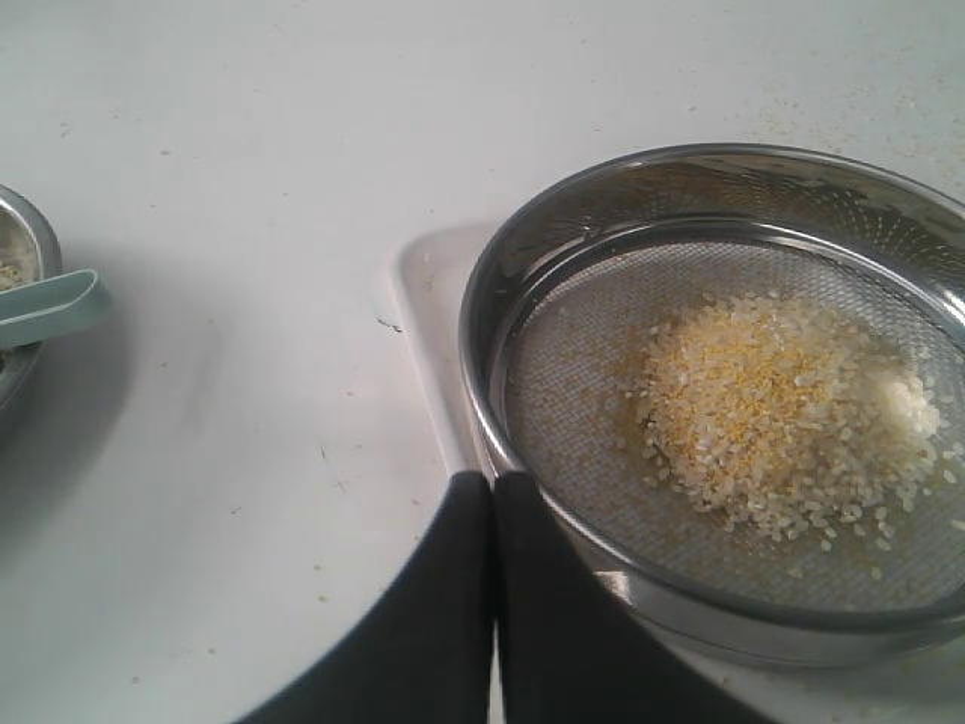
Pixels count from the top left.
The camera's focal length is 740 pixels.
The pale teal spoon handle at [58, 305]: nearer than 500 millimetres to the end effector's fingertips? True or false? True.
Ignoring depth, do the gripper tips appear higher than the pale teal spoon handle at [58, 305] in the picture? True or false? False.
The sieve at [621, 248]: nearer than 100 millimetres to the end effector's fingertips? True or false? False.
